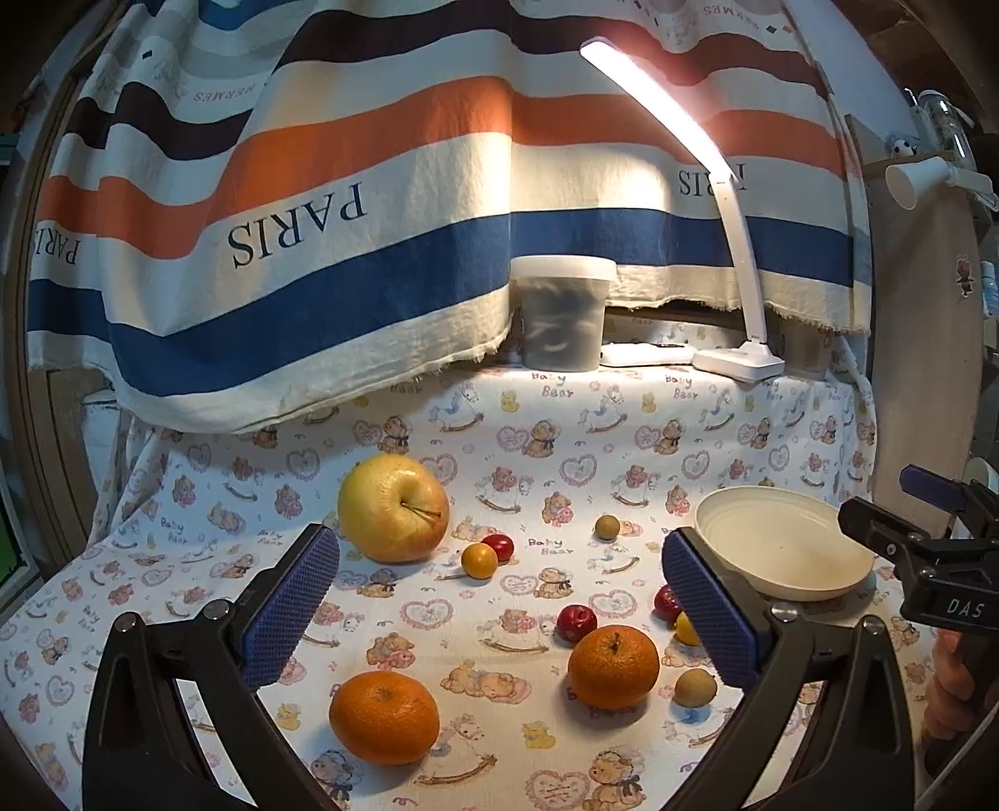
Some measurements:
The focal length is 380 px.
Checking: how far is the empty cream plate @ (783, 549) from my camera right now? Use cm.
27.1 centimetres.
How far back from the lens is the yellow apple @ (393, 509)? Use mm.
268 millimetres.
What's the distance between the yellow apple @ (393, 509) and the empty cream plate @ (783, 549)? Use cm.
35.0 centimetres.
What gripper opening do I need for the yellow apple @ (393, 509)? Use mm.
89 millimetres.
